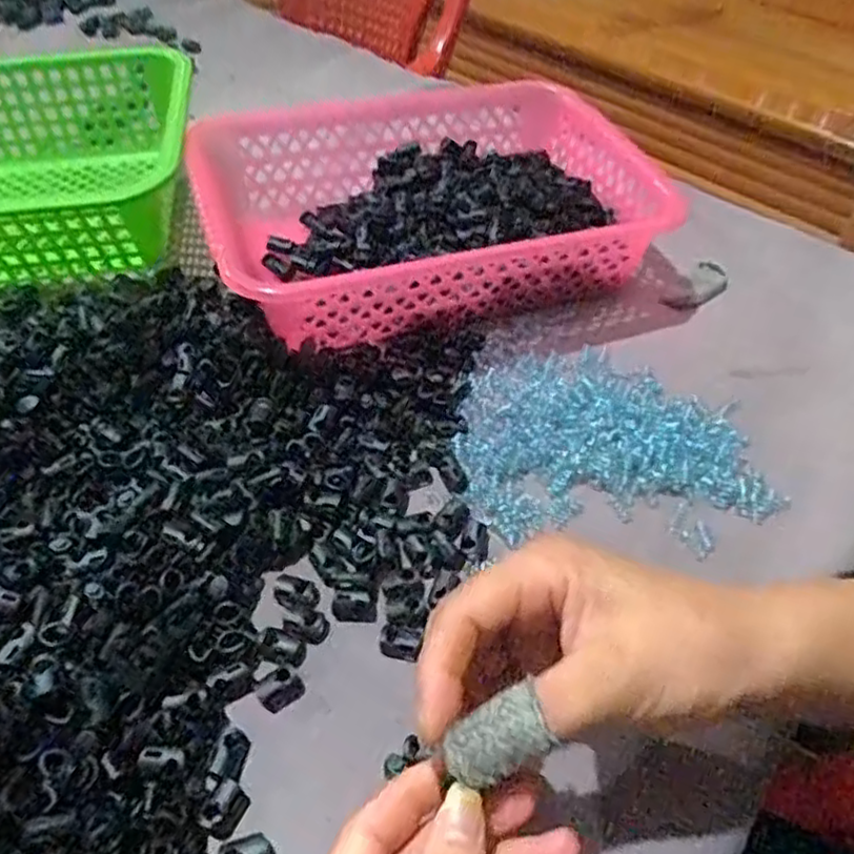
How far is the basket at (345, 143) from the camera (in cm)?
52.4
